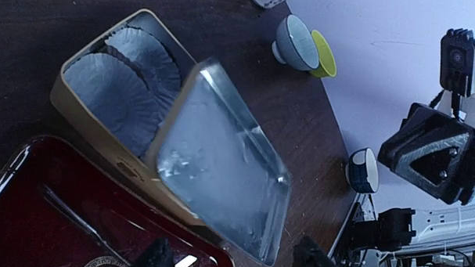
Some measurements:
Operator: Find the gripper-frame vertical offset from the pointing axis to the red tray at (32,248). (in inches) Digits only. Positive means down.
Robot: 2.5
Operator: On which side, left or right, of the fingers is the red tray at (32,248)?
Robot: left
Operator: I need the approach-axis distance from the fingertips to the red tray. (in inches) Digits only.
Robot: 0.9
